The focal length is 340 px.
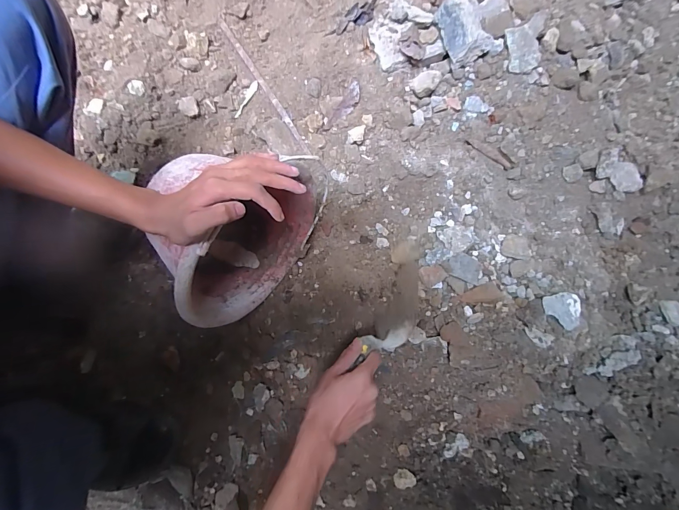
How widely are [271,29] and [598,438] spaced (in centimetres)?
93.0

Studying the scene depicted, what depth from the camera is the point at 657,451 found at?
49.5 centimetres

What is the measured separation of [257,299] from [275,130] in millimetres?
322

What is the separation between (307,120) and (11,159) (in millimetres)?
443

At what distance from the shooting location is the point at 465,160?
1.954 feet

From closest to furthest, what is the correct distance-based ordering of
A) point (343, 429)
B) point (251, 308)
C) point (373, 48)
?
point (343, 429) → point (251, 308) → point (373, 48)

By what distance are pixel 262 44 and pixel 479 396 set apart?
2.517 feet

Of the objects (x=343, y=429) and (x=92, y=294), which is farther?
(x=92, y=294)

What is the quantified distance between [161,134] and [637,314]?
0.913 metres

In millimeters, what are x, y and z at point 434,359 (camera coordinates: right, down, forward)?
(159, 175, 566)

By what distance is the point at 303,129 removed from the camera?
2.109 ft

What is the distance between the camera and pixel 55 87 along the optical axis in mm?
327

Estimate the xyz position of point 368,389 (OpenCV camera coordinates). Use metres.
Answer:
(0.037, 0.171, 0.432)

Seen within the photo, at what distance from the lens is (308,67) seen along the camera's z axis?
63.1 cm

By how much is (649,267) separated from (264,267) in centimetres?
67.3

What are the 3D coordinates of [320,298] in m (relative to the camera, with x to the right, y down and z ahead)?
(-0.031, 0.072, 0.557)

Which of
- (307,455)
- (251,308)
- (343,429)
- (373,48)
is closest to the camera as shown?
(307,455)

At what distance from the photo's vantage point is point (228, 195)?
0.343 m

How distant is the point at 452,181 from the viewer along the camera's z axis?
58.5cm

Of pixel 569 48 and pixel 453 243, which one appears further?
pixel 569 48

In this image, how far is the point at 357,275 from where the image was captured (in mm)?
556

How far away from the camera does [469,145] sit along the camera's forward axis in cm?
61.2

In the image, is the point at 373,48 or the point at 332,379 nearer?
the point at 332,379
